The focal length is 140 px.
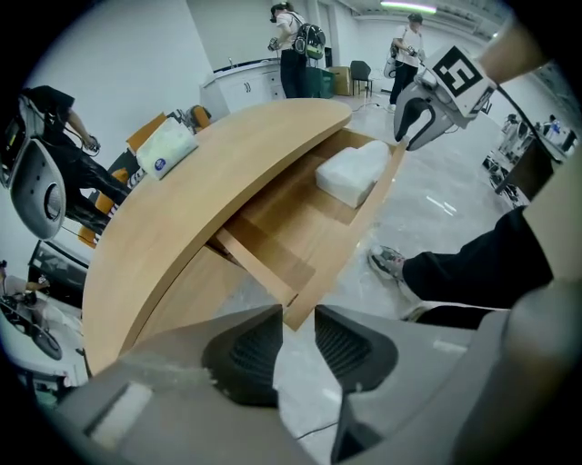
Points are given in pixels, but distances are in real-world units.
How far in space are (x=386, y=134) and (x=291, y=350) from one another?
71.07 inches

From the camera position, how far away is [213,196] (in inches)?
5.62

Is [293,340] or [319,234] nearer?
[319,234]

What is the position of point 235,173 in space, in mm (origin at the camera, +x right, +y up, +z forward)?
(-75, 81, 158)

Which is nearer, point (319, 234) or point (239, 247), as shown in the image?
point (239, 247)

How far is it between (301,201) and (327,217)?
59mm

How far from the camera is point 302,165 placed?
0.974 feet

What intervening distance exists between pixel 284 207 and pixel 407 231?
617 mm

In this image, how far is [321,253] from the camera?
0.654ft

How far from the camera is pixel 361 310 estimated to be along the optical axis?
424mm

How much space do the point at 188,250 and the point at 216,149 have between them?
21.3 cm

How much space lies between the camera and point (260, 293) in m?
0.52

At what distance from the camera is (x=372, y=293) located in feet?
1.46

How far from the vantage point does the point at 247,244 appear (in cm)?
22.0

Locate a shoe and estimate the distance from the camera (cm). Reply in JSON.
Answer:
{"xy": [392, 265], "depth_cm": 41.5}

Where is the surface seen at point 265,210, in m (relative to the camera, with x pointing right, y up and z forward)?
(-0.055, 0.049, 0.248)

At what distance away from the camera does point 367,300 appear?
43.7 cm

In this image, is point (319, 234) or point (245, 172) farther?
point (319, 234)
